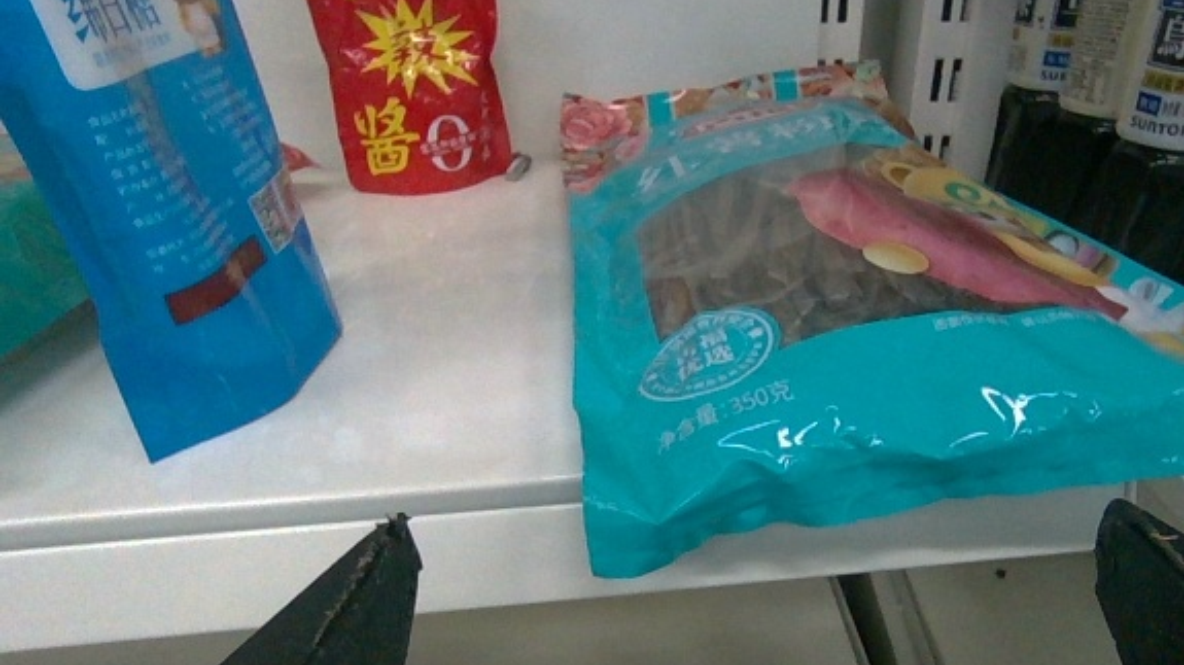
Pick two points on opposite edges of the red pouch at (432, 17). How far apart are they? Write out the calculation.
Real size ≈ 9.4 cm
Edge pixels: (321, 46), (494, 1)
Size in the image = √((494 − 321)² + (46 − 1)²) = 179 px
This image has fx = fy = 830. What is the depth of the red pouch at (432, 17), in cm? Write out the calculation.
Depth = focal length × real size ÷ size in the image = 830 × 9.4 ÷ 179 = 43.6 cm
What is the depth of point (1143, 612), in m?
0.090
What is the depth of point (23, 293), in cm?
27.8
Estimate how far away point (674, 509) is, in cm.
19.7
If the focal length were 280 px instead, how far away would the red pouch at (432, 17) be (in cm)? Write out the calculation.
Depth = focal length × real size ÷ size in the image = 280 × 9.4 ÷ 179 = 14.7 cm
